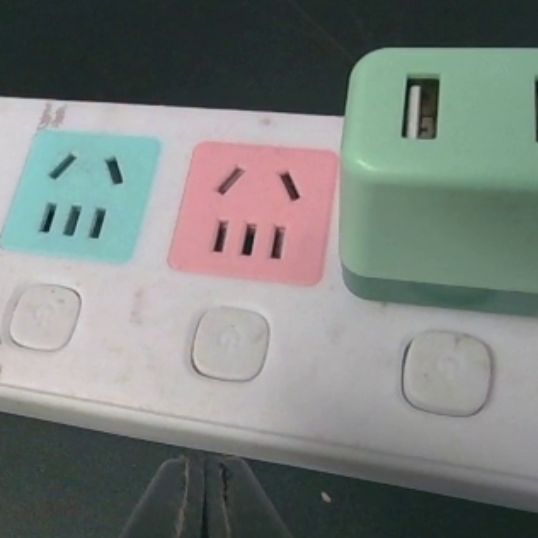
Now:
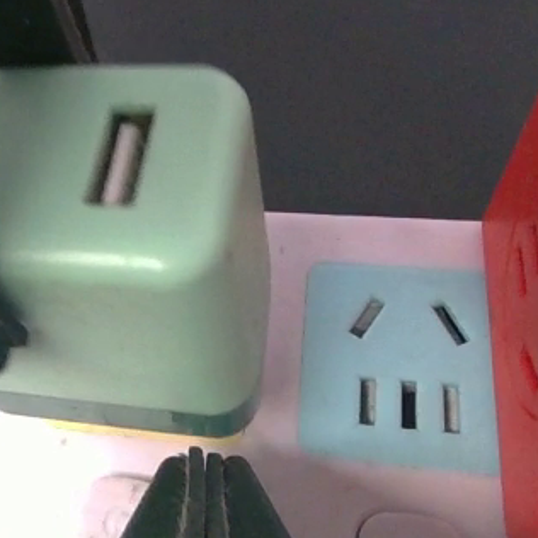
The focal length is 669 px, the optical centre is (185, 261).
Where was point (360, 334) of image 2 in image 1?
out of view
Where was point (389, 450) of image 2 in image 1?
out of view
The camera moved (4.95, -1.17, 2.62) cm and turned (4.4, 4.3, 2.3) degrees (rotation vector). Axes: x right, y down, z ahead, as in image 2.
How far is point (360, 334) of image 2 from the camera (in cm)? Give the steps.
In image 1: out of view, so can't triangulate
Estimated depth ~ 11.0 cm
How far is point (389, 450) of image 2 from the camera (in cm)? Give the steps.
In image 1: out of view, so can't triangulate
Estimated depth ~ 10.0 cm
